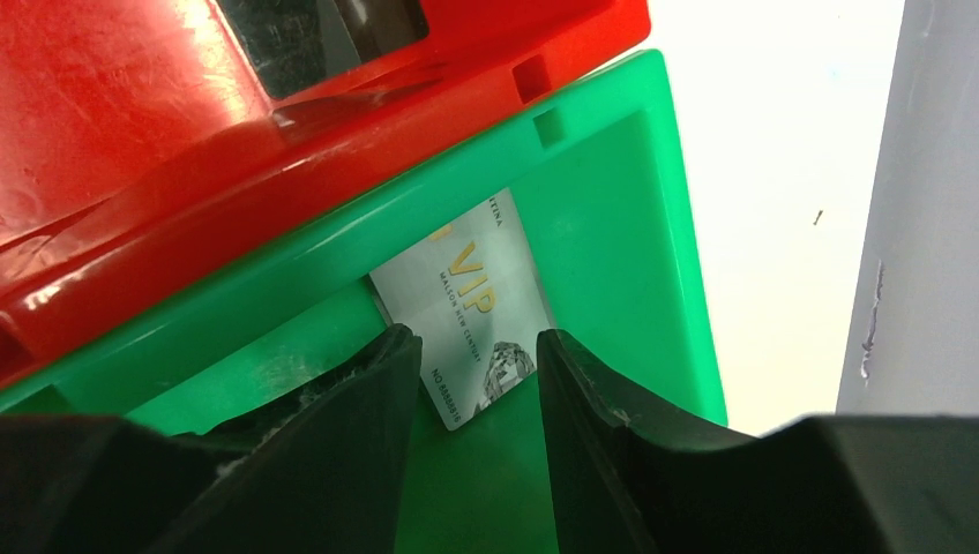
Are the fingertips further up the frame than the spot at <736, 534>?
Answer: Yes.
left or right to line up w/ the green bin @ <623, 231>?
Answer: Pretty sure it's right.
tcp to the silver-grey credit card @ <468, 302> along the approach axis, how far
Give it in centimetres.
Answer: About 2.1 centimetres, forward only.
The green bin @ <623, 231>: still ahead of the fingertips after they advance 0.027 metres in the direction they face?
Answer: No.
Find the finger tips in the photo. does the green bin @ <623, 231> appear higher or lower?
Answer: The green bin @ <623, 231> is higher in the photo.
